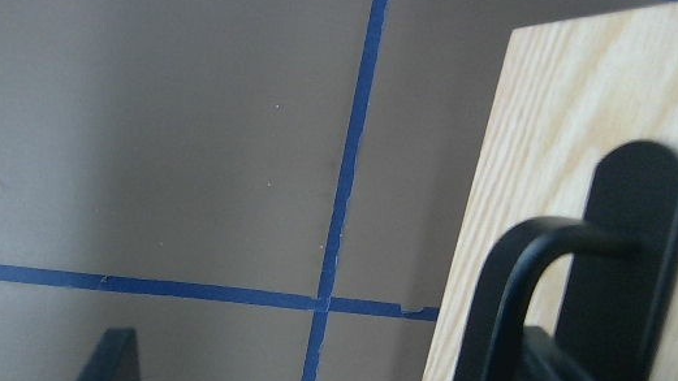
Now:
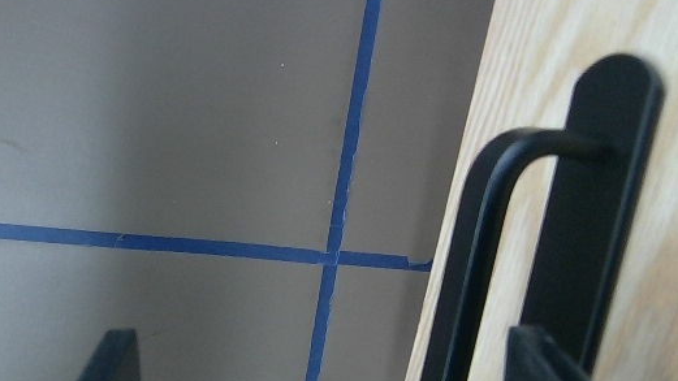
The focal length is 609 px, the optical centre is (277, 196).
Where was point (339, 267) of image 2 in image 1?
[329, 314]
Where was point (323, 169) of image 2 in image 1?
[316, 213]
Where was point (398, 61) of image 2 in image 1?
[396, 105]
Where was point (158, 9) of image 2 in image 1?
[150, 46]
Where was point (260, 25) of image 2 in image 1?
[256, 65]
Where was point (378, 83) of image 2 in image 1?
[374, 127]
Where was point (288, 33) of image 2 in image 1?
[283, 73]
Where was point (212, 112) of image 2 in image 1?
[204, 152]
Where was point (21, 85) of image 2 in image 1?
[6, 120]
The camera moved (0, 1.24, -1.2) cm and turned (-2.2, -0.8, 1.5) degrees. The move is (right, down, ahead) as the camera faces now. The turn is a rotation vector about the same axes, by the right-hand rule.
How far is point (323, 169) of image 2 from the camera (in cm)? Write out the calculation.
In image 1: (316, 213)
Lens distortion: small
Corrected for the turn = (316, 213) rotated by (2.2, 0.8, -1.5) degrees = (325, 188)
Shift in y = 188 - 169 = 19 px
Pixels from centre = 188 - 196 = -8 px
Depth = (focal length * move down - pixels from centre * move ahead) / shift = (609 * 1.24 - (-8) * (-1.2)) / 19 = (755.16 - 9.6) / 19 = 745.56 / 19 = 39.2 cm
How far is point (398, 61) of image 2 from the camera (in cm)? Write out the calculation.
In image 1: (396, 105)
Lens distortion: small
Corrected for the turn = (396, 105) rotated by (2.2, 0.8, -1.5) degrees = (403, 77)
Shift in y = 77 - 61 = 16 px
Pixels from centre = 77 - 196 = -119 px
Depth = (focal length * move down - pixels from centre * move ahead) / shift = (609 * 1.24 - (-119) * (-1.2)) / 16 = (755.16 - 142.8) / 16 = 612.36 / 16 = 38.3 cm
